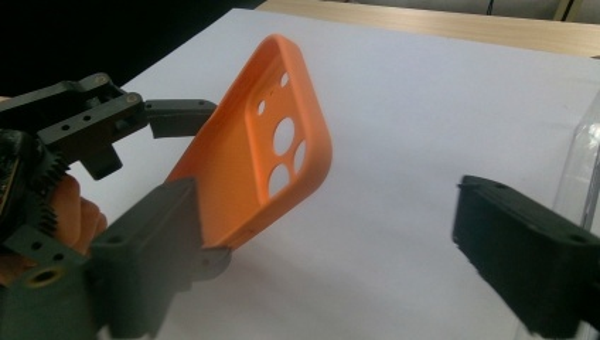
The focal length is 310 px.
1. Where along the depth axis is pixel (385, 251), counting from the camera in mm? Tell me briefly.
Seen from the camera, pixel (385, 251) lies at a depth of 219 millimeters.
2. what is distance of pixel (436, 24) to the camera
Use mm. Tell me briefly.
Pixel (436, 24) sits 424 millimeters from the camera.
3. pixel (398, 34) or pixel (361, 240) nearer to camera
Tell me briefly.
The nearer to the camera, of pixel (398, 34) and pixel (361, 240), is pixel (361, 240).
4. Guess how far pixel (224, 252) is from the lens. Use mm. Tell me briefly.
The camera is separated from pixel (224, 252) by 134 millimeters.
